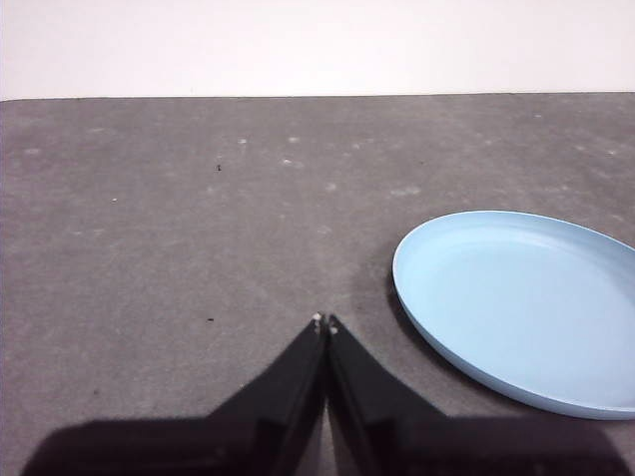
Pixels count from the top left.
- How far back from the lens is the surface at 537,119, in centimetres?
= 67.8
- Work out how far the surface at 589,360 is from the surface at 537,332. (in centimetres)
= 3.2
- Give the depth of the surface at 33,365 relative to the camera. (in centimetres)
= 26.4
